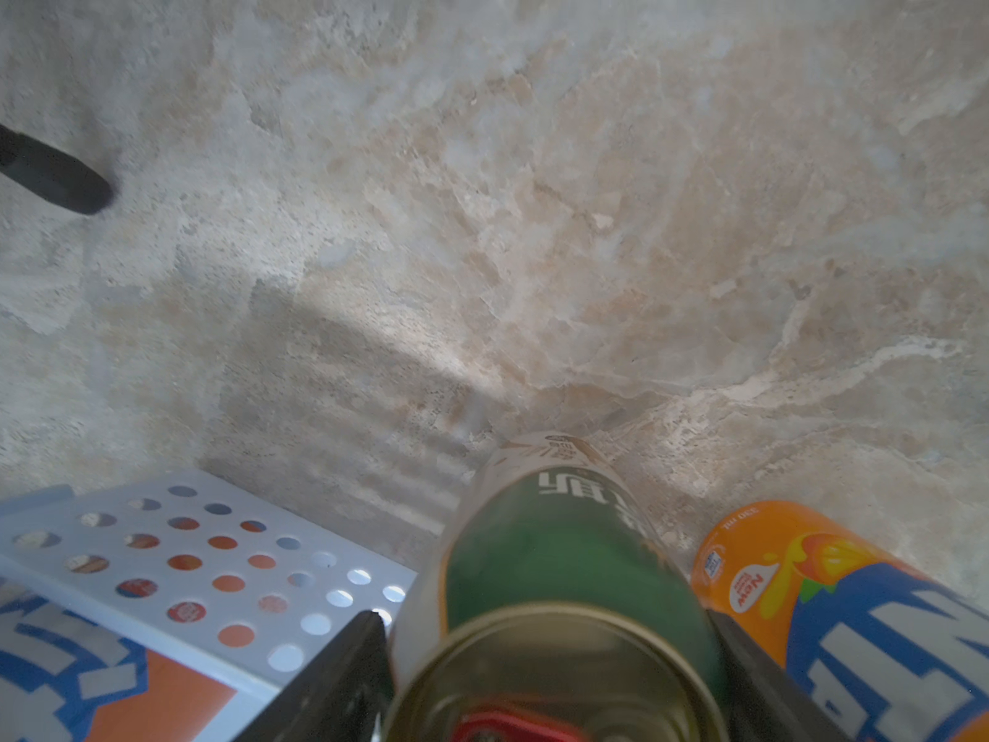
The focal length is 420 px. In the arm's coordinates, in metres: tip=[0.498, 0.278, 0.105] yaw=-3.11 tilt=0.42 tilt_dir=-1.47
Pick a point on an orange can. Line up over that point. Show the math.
Orange can: at (902, 660)
Where the gripper would land: (543, 628)
Error right in the image ~ 0.076 m
Error up in the image ~ -0.001 m
Image right, in the arm's axes = (cos(yaw), sin(yaw)) = (cos(-3.11), sin(-3.11)) = (-1.000, -0.032)
Image up, in the arm's axes = (-sin(yaw), cos(yaw)) = (0.032, -1.000)
Move = error right * image right + error up * image up = 0.076 * (-1.000, -0.032) + (-0.001) * (0.032, -1.000) = (-0.076, -0.001) m
New position = tip + move = (0.498, 0.278) + (-0.076, -0.001) = (0.422, 0.277) m
Distance to move = sqrt((-0.076)**2 + (-0.001)**2) = 0.076 m
Lined up already (within 0.02 m)? 0.076 >= 0.02, so no
